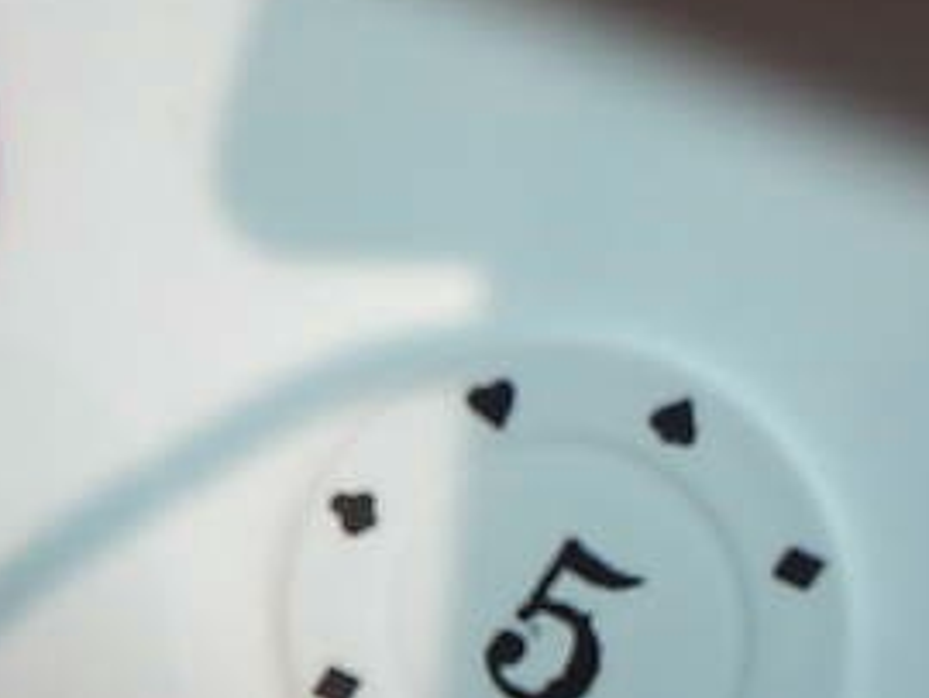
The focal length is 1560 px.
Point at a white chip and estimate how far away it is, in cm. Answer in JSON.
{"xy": [569, 641], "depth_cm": 10.7}
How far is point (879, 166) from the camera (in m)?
0.101
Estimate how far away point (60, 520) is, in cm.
11.4
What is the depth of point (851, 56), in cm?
10.1
